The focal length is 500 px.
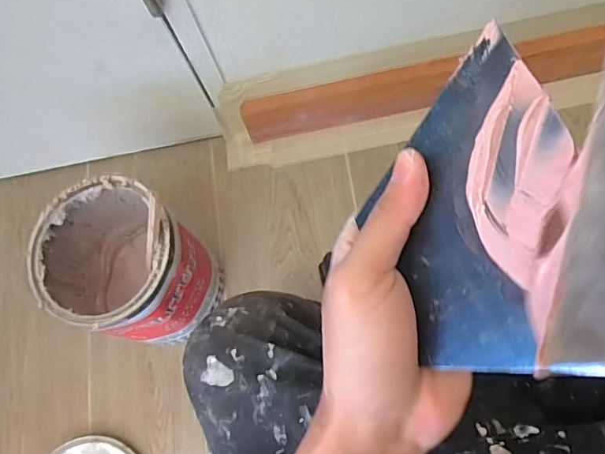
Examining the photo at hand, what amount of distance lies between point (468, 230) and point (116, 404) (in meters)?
0.569

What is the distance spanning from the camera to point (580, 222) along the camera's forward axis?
0.476ft

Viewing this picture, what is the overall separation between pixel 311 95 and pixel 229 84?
11.4 centimetres

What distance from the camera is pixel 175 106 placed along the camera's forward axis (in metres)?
0.674

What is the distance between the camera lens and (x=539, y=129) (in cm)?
18.9

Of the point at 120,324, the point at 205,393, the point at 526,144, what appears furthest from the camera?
the point at 120,324

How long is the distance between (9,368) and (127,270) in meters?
0.198

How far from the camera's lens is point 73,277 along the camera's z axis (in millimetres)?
590

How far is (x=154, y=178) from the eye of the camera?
0.737 meters

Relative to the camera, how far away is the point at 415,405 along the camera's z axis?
0.218m

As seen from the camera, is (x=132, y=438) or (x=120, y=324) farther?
(x=132, y=438)

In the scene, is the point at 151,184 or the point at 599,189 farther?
the point at 151,184

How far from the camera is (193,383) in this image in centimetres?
43.7

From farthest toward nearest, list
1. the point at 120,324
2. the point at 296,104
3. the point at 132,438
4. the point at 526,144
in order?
the point at 296,104, the point at 132,438, the point at 120,324, the point at 526,144

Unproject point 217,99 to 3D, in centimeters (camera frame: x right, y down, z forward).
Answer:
(-11.3, -16.8, 66.5)

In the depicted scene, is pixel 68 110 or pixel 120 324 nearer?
pixel 120 324

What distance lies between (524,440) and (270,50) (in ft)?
1.596

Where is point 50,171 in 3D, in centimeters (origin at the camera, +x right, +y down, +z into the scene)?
(-38.3, -8.4, 76.0)

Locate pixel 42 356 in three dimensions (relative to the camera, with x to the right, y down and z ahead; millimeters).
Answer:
(-346, 172, 661)

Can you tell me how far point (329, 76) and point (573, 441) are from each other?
0.485m

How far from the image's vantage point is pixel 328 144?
2.339 feet

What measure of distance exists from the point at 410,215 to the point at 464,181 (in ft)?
0.086

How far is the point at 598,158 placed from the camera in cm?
14.8
